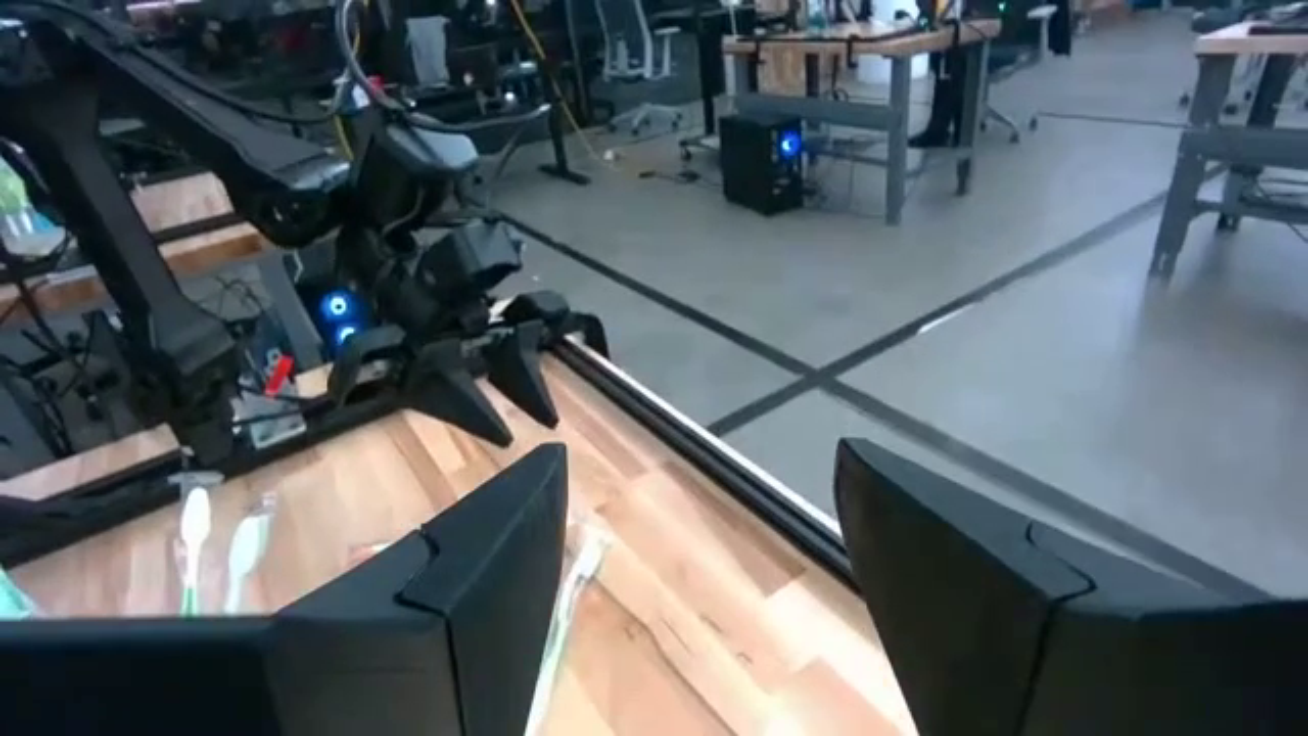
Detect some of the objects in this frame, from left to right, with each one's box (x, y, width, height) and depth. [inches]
- wooden workbench: [4, 358, 910, 378], 18.0 in
- white plastic spoon: [223, 509, 49, 106], 23.2 in
- gray office chair: [595, 0, 88, 135], 199.1 in
- black computer tower: [719, 114, 84, 101], 138.1 in
- wooden workbench: [721, 18, 280, 76], 140.0 in
- gray office chair: [981, 4, 76, 139], 148.1 in
- wooden workbench: [1149, 20, 159, 258], 90.2 in

